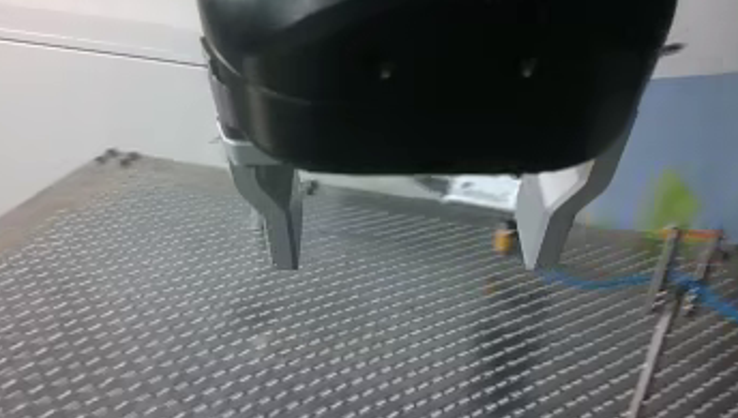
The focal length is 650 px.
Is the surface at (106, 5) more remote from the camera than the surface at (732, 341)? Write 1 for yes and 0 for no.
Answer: 1
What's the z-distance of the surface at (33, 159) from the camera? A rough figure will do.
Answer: 1437 mm
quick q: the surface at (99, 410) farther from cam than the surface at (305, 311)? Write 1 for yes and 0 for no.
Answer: 0
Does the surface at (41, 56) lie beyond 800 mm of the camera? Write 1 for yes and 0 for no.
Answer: 1
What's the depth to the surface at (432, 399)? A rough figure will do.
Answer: 478 mm
